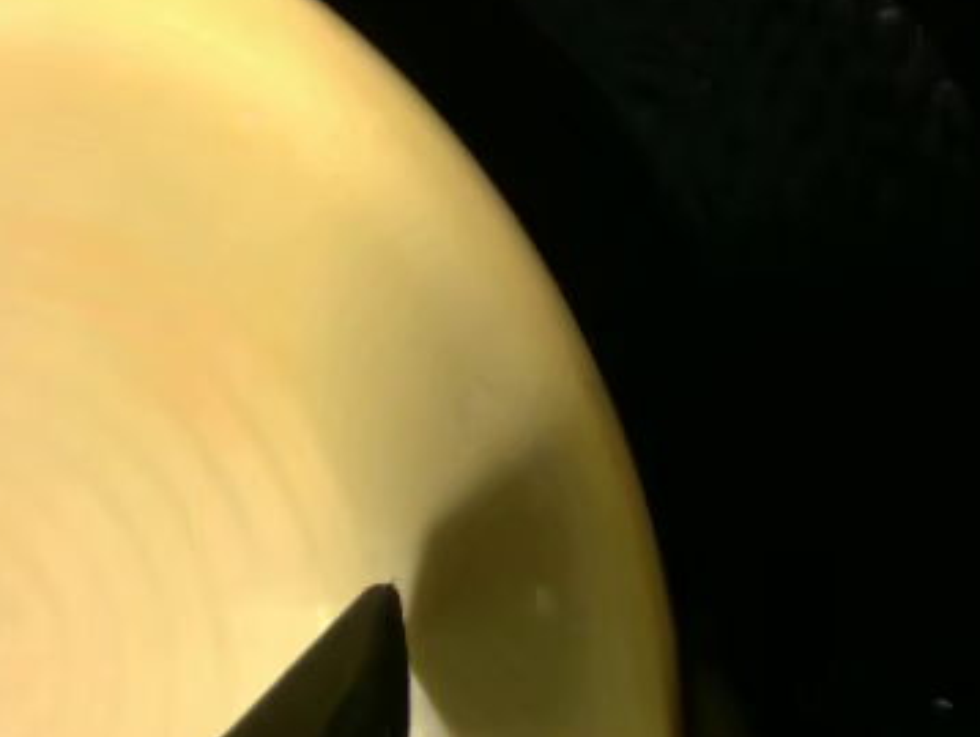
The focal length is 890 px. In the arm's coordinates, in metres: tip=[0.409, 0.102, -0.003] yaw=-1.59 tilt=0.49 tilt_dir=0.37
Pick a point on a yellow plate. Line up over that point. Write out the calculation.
Yellow plate: pixel (127, 365)
Spot straight below the gripper: (526, 665)
Gap right in the picture ≈ -0.052 m
Gap up in the picture ≈ 0.031 m
Picture right, in the arm's axes = (cos(yaw), sin(yaw)) = (cos(-1.59), sin(-1.59)) = (-0.019, -1.000)
Picture up, in the arm's axes = (-sin(yaw), cos(yaw)) = (1.000, -0.019)
Move = gap right * picture right + gap up * picture up = -0.052 * (-0.019, -1.000) + 0.031 * (1.000, -0.019) = (0.032, 0.051) m
Goal = tip + move = (0.409, 0.102) + (0.032, 0.051) = (0.441, 0.153) m
Length of the move = sqrt(0.032^2 + 0.051^2) = 0.060 m
Lined up before the move (within 0.02 m)? 0.060 >= 0.02, so no
